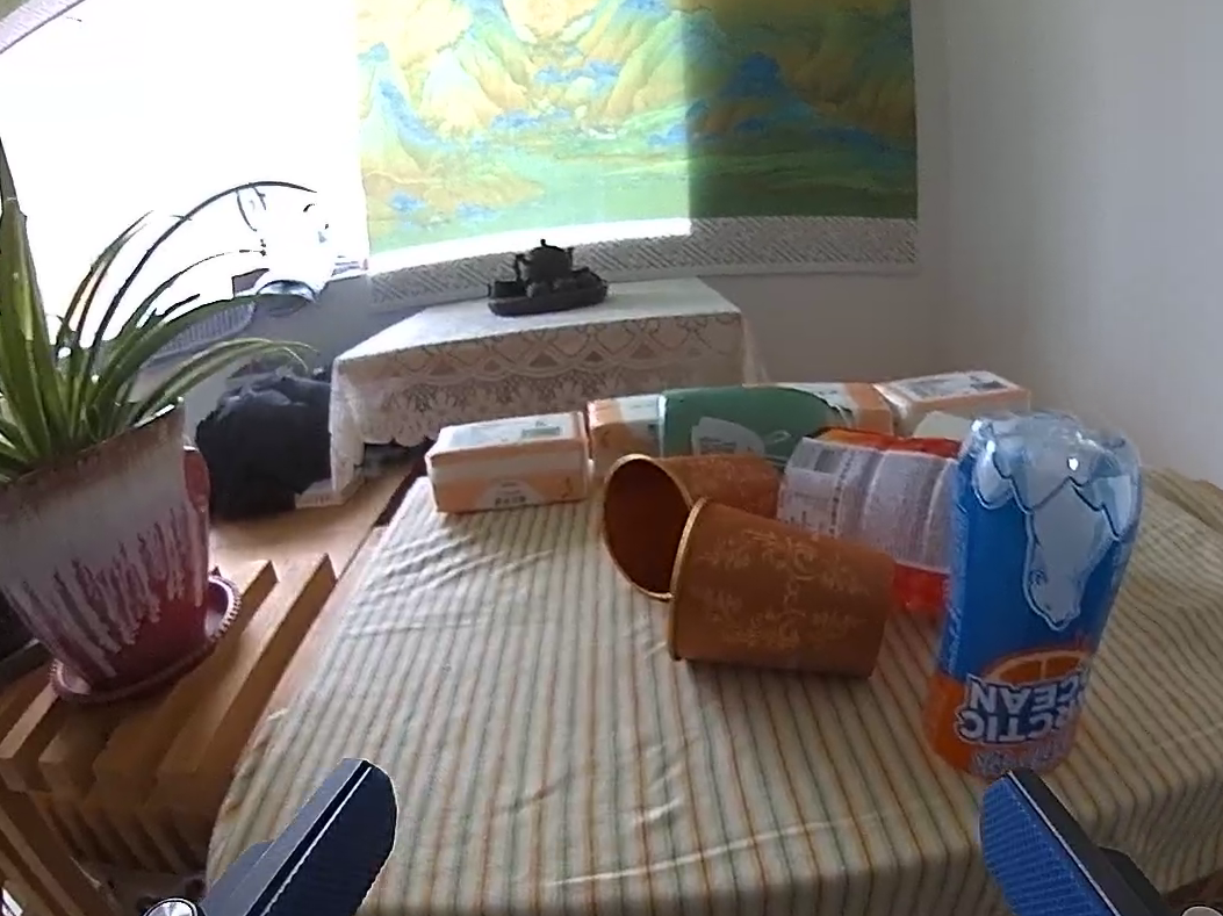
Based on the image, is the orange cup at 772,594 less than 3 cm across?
No.
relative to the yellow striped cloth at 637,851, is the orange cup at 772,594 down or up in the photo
Up.
